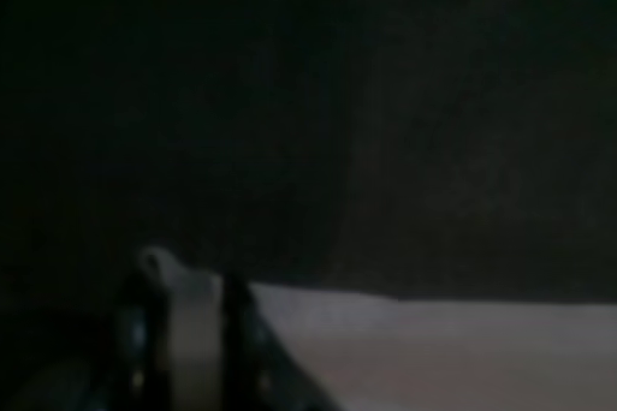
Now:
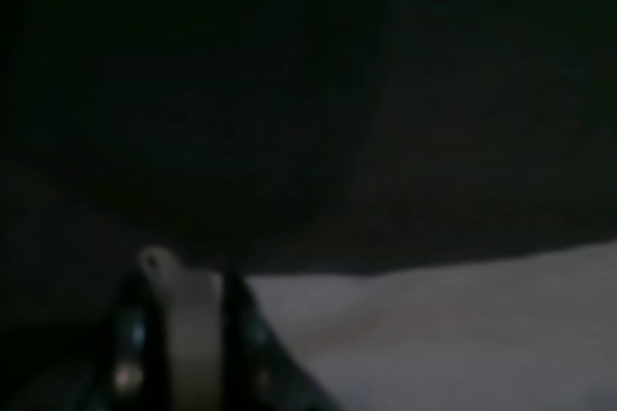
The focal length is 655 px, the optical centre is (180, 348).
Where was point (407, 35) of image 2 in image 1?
[374, 177]
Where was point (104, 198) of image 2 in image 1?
[62, 320]
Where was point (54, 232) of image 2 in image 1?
[8, 352]
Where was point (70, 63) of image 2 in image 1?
[37, 178]
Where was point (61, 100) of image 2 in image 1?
[25, 216]
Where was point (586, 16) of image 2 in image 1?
[541, 171]
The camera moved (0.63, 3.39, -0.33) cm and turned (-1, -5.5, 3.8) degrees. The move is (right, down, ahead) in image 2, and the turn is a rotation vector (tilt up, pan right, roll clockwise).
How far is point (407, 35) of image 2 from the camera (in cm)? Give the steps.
In image 1: (374, 177)
Lens distortion: small
With the camera's turn undone = (374, 177) rotated by (1, 5.5, -3.8) degrees = (433, 144)
Disparity in y = 144 - 35 = 109 px
Pixels from centre = 144 - 348 = -204 px
Depth = (focal length × move down - pixels from centre × move ahead) / disparity = (655 × 3.39 - (-204) × (-0.33)) / 109 = (2220.45 - 67.32) / 109 = 2153.13 / 109 = 19.8 cm
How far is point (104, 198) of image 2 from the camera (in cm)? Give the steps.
In image 1: (62, 320)
Lens distortion: small
With the camera's turn undone = (62, 320) rotated by (1, 5.5, -3.8) degrees = (124, 315)
Disparity in y = 315 - 198 = 117 px
Pixels from centre = 315 - 348 = -33 px
Depth = (focal length × move down - pixels from centre × move ahead) / disparity = (655 × 3.39 - (-33) × (-0.33)) / 117 = (2220.45 - 10.89) / 117 = 2209.56 / 117 = 18.9 cm
